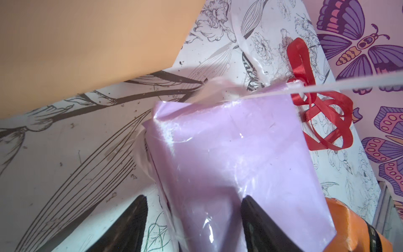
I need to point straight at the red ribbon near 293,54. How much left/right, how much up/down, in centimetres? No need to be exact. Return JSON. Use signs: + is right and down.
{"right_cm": 21, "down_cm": -8}
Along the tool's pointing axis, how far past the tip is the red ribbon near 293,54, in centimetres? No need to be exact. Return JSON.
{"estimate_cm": 27}
